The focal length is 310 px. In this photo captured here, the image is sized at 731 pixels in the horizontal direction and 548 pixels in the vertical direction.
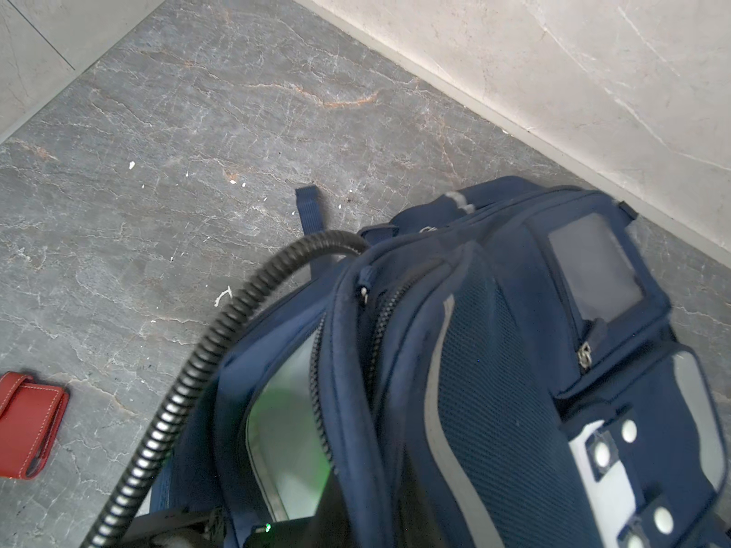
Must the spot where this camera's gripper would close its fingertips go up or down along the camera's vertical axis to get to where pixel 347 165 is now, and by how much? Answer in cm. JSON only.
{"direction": "up", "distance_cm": 18.1}

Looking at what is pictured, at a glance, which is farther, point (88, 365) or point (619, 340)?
point (88, 365)

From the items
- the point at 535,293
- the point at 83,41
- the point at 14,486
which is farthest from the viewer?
the point at 83,41

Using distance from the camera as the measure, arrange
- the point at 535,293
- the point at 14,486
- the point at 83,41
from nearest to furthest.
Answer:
1. the point at 535,293
2. the point at 14,486
3. the point at 83,41

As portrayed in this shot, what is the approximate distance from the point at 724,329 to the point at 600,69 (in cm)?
31.9

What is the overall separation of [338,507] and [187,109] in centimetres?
48.6

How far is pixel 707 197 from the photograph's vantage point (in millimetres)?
354

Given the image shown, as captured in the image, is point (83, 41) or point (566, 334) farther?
point (83, 41)

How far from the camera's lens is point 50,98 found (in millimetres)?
420

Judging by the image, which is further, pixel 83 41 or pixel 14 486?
pixel 83 41

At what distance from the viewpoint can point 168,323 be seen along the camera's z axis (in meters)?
0.35

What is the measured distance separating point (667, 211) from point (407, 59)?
397 millimetres

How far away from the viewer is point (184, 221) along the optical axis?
37.5 centimetres

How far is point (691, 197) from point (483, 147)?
0.25m

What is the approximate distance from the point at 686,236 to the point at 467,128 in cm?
30.7

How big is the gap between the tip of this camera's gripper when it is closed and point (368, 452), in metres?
0.03

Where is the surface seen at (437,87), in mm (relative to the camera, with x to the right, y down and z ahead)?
(101, -244, 428)

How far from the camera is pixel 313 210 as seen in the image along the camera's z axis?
374 millimetres

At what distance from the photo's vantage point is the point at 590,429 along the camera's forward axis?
0.19m

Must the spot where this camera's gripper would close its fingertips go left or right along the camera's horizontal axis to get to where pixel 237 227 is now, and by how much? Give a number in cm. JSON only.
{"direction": "left", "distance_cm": 15.5}

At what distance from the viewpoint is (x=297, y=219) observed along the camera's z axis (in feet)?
1.24

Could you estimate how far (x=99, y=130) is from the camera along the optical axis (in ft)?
1.33

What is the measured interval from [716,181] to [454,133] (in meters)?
0.30

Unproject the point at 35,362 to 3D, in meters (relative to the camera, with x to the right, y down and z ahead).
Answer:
(-0.348, 0.088, 0.335)

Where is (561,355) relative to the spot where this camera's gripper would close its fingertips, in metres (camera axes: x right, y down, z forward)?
(0.131, 0.002, 0.110)

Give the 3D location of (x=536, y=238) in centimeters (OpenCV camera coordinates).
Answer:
(12.6, -2.5, 22.2)

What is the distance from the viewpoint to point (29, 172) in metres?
0.39
